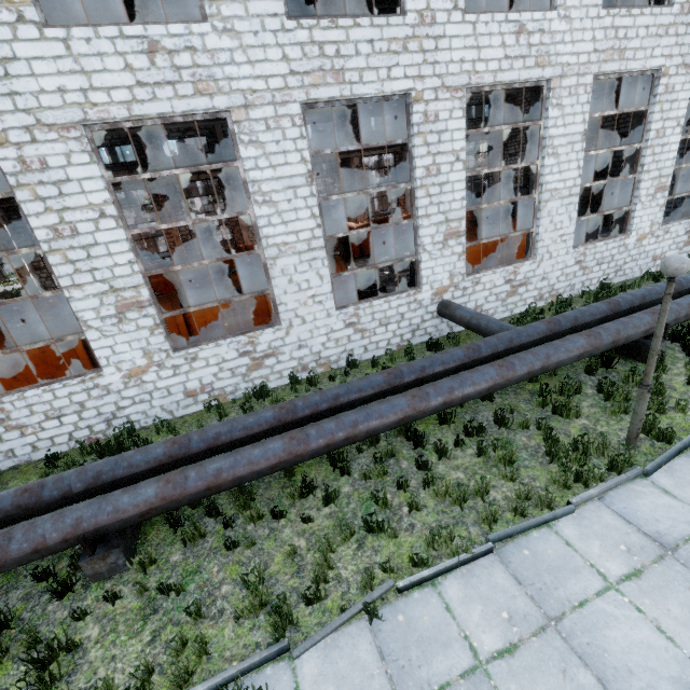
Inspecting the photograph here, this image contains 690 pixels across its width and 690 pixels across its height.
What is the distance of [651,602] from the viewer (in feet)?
13.6

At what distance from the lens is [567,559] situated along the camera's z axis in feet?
15.5

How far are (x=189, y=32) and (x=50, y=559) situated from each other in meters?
10.2

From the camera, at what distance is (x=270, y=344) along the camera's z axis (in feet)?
31.9

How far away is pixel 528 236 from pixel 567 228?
1.21 metres

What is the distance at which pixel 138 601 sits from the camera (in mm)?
5094

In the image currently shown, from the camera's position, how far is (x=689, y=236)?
46.6 ft

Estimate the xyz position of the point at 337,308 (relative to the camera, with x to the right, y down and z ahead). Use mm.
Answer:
(-207, -1068, 10203)

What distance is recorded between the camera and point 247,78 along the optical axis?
7.45m

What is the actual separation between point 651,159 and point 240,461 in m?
16.4

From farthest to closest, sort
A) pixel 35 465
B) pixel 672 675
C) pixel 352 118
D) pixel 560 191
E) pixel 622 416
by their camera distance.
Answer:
pixel 352 118 > pixel 560 191 > pixel 35 465 > pixel 622 416 > pixel 672 675

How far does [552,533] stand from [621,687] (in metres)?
1.73

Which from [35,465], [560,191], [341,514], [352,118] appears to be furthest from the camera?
[352,118]

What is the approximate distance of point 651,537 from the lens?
4789 mm

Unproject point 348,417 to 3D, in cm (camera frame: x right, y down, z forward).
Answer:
(7, 132, 623)

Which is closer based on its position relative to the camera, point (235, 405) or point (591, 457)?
point (591, 457)

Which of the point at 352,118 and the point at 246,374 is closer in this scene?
the point at 246,374

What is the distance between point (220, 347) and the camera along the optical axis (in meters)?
9.28

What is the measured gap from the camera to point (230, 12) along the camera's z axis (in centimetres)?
699

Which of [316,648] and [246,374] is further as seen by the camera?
[246,374]

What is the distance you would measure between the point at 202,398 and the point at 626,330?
10.7 meters

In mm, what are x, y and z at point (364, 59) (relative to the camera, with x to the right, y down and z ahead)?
(467, -6677, 8078)

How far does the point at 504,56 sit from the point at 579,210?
1994 cm
